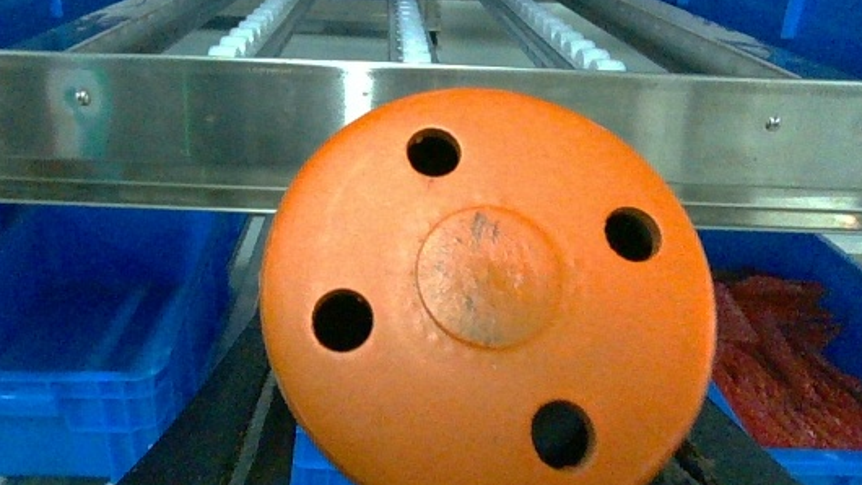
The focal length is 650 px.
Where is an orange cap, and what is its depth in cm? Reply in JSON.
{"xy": [487, 290], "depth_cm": 6.4}
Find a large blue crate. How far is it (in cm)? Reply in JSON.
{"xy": [108, 332], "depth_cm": 99.3}
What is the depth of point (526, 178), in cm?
6.7
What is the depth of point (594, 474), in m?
0.06
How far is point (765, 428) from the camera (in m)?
0.74
